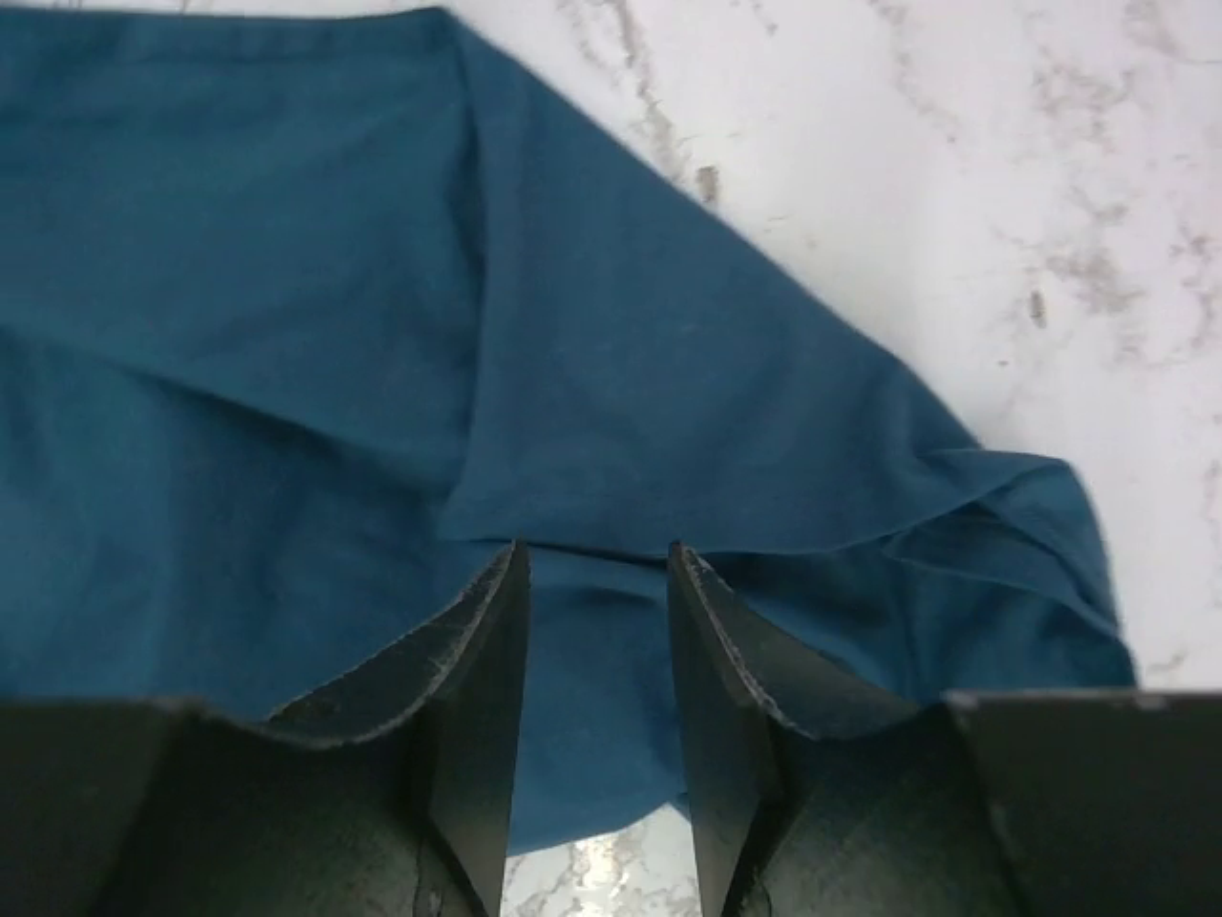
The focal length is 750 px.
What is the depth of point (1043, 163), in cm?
27.4
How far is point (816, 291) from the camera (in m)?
0.260
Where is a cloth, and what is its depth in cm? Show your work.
Location: (358, 319)
Endpoints: (567, 104), (567, 839)
Size in pixels = 839 - 104 = 735 px
True size ~ 23.1 cm
Depth = focal length * true size / size in pixels = 750 * 23.1 / 735 = 23.6 cm
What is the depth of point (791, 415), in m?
0.238
